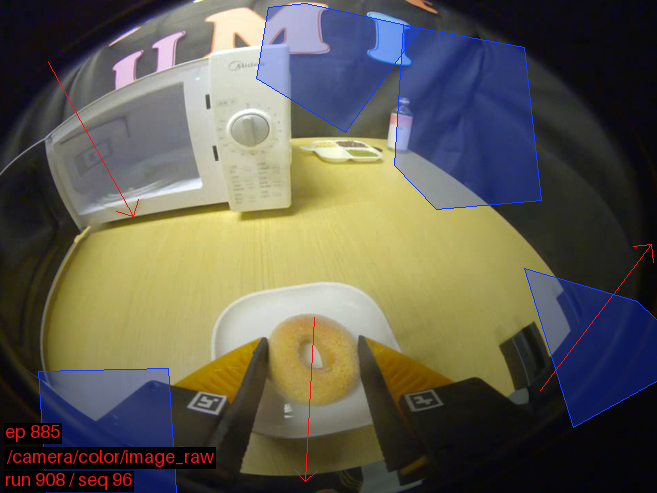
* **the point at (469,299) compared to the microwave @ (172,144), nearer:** point at (469,299)
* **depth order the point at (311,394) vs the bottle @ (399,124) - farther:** bottle @ (399,124)
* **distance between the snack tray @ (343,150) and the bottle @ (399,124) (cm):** 20
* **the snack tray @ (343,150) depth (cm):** 47
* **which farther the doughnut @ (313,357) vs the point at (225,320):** point at (225,320)
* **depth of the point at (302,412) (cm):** 11
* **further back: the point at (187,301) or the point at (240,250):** point at (240,250)
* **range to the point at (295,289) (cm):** 19
